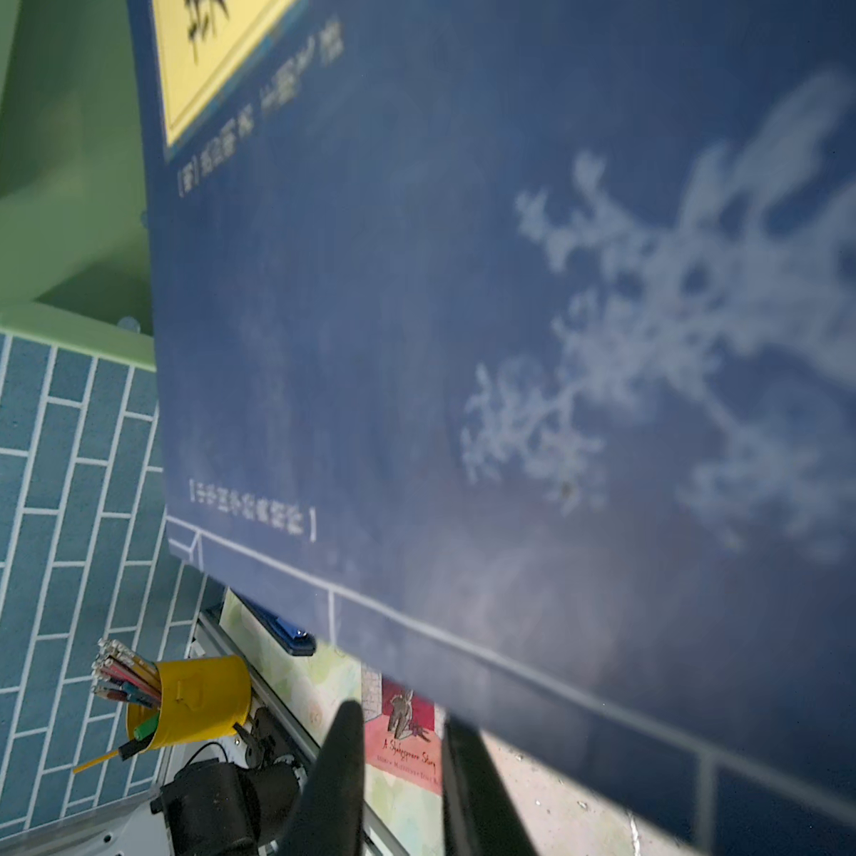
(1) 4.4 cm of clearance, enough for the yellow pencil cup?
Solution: nope
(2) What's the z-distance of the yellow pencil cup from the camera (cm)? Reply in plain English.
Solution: The distance from the camera to the yellow pencil cup is 58.2 cm.
